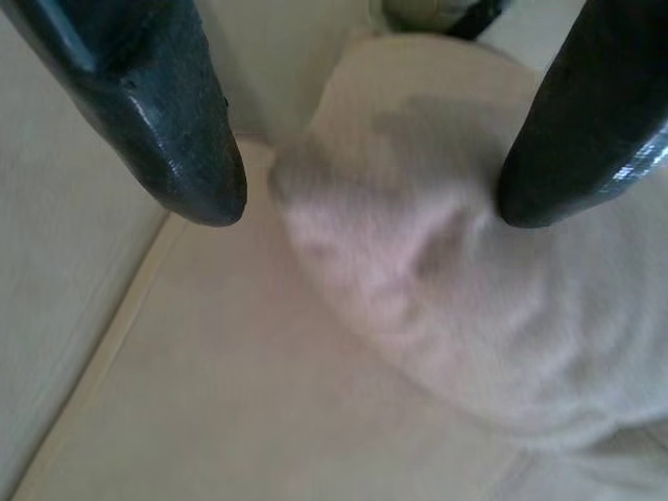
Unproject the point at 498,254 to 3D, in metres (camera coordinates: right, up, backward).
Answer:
(0.040, -0.002, -0.102)

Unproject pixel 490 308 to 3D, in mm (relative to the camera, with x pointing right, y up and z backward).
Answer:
(39, -16, -106)

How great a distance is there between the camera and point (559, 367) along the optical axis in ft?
0.368

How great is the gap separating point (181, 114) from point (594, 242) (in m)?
0.103

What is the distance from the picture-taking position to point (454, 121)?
100 millimetres

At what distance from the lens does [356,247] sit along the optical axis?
0.316 feet

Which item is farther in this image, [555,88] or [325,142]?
[325,142]

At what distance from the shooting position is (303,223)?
9.4 centimetres

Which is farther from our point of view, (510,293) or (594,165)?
(510,293)

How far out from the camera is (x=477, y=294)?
105mm

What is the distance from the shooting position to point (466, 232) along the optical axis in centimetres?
9.7

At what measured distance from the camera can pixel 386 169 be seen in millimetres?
94

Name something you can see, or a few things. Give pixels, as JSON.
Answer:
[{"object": "sofa seat", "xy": [208, 418]}]

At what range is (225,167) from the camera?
0.266 ft

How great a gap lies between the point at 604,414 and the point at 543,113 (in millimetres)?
95

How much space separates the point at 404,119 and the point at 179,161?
56mm

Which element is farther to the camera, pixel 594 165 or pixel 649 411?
pixel 649 411
